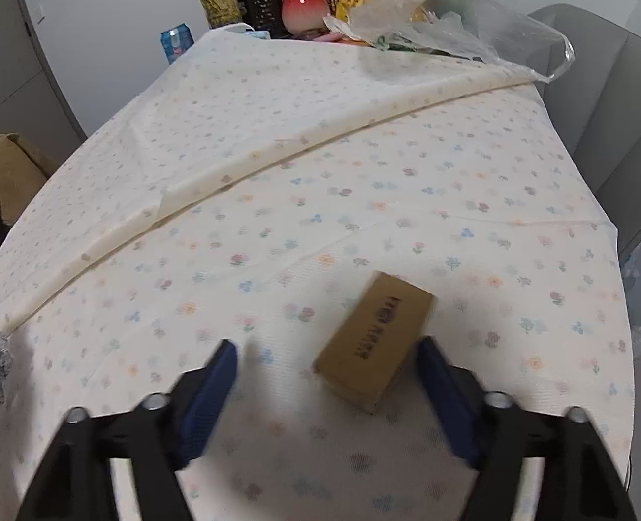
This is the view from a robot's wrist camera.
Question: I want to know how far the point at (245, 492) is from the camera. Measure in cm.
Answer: 9.8 centimeters

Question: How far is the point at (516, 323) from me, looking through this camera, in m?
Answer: 0.122 meters

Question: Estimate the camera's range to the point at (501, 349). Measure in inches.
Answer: 4.6 inches

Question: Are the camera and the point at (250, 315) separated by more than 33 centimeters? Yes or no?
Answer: no

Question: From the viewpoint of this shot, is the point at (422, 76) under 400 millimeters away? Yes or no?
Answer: yes

